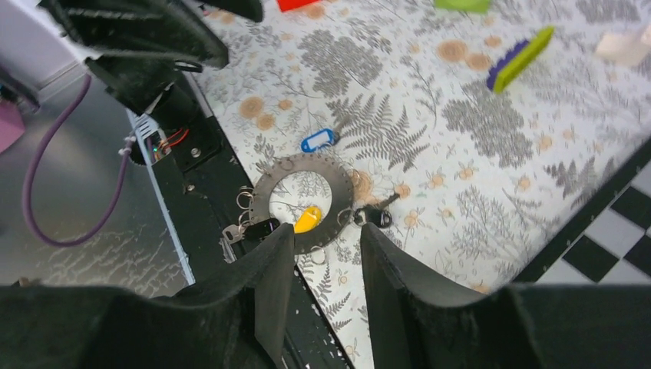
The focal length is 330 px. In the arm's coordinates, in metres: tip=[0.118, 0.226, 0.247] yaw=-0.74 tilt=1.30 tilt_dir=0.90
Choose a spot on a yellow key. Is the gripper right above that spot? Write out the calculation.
Yellow key: at (308, 221)
Spot straight below the gripper: (382, 291)
Gap right in the picture ≈ -0.085 m
Gap up in the picture ≈ 0.086 m
Picture right, in the arm's axes = (cos(yaw), sin(yaw)) = (cos(-0.74), sin(-0.74)) = (0.738, -0.674)
Picture up, in the arm's axes = (-sin(yaw), cos(yaw)) = (0.674, 0.738)
Move = gap right × picture right + gap up × picture up = -0.085 × (0.738, -0.674) + 0.086 × (0.674, 0.738) = (-0.005, 0.121) m
Goal = tip + move = (0.118, 0.226) + (-0.005, 0.121) = (0.113, 0.347) m
Distance to move = √((-0.005)² + 0.121²) = 0.121 m
Lined up (within 0.02 m)? 0.121 ≥ 0.02, so no
